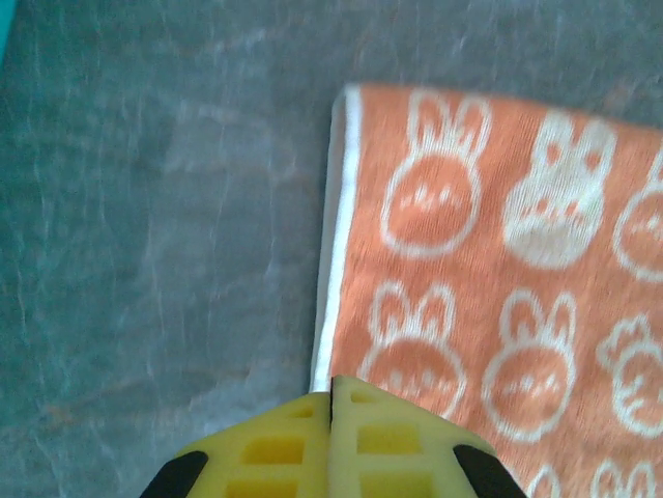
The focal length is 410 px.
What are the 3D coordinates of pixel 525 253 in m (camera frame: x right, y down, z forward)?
(0.085, 0.002, 0.174)

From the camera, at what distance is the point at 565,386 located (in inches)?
7.14

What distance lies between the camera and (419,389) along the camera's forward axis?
0.552ft

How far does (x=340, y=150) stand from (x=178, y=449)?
133 millimetres

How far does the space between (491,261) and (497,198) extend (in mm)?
26

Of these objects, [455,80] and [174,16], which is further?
[455,80]

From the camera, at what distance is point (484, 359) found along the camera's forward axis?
0.567ft

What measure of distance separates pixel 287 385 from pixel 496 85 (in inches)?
6.08

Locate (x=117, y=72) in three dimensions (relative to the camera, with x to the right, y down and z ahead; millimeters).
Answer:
(-75, -64, 145)

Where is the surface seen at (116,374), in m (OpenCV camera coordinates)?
(-0.079, 0.046, 0.152)

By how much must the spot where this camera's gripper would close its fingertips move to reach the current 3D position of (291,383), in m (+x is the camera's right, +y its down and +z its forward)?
(-0.015, 0.019, 0.072)

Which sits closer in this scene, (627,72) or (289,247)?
(289,247)

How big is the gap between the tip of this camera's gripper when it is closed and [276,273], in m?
0.075

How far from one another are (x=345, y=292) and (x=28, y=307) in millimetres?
115

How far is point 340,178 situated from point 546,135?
0.087 m

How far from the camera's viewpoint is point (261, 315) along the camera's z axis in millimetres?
161

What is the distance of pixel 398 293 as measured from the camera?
16.5cm

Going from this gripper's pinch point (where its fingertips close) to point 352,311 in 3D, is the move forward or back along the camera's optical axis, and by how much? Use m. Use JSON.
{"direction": "forward", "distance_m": 0.068}

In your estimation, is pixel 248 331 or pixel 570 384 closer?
pixel 248 331

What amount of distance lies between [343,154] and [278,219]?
0.037 metres

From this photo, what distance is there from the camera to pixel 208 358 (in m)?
0.158

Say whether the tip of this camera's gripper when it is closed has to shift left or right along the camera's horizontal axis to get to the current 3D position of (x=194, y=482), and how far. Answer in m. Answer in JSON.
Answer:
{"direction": "left", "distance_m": 0.020}

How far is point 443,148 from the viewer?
6.23 inches

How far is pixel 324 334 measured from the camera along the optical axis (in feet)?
0.523

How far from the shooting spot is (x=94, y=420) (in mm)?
151
